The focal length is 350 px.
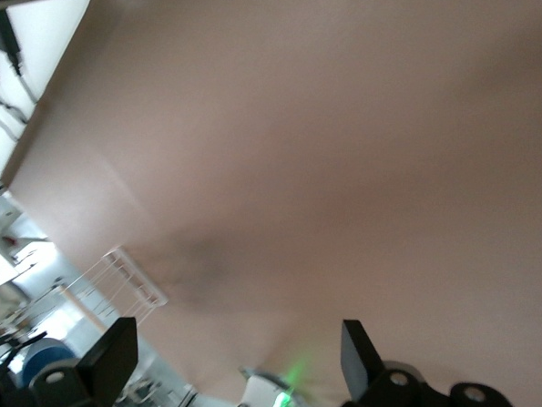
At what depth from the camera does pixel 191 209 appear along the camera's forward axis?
733 millimetres

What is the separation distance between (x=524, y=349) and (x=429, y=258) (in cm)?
19.1

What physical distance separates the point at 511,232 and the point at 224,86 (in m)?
0.415

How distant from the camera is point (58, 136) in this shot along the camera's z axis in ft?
2.766

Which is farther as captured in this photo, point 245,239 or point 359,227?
point 245,239

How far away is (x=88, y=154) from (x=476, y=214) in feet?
2.603

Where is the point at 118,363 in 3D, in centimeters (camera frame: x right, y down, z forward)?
(-5.7, 6.0, 13.1)

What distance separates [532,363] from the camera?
0.513 m

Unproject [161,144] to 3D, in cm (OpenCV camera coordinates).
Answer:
(-20.6, -11.1, 65.8)

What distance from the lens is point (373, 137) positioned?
0.435 m

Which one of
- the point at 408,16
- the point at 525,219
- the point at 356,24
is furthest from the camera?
the point at 525,219

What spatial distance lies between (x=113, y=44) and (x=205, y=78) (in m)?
0.188

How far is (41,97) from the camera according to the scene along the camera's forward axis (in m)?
0.779

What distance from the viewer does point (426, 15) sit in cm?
33.4

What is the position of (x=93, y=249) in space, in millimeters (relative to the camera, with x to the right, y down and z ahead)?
(-598, 156, 1175)

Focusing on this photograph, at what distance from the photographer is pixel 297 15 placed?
39.5cm

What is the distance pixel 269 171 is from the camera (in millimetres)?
559

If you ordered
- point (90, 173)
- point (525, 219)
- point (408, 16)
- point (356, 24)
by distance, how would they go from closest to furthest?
1. point (408, 16)
2. point (356, 24)
3. point (525, 219)
4. point (90, 173)

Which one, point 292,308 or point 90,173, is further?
point 90,173

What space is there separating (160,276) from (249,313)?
0.309 meters

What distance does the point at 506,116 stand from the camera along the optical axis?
0.349 metres

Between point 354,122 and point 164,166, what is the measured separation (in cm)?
40.6

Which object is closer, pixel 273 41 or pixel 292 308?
pixel 273 41
